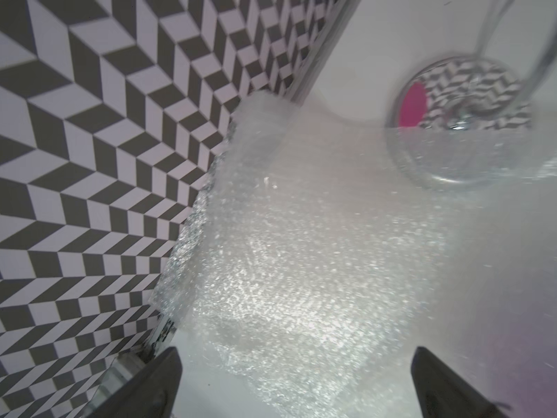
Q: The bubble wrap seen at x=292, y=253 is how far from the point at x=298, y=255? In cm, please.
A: About 0.8 cm.
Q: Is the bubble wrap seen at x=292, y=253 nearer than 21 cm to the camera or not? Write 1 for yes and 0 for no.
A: 0
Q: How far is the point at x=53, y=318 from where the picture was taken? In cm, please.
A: The camera is 23.8 cm from the point at x=53, y=318.
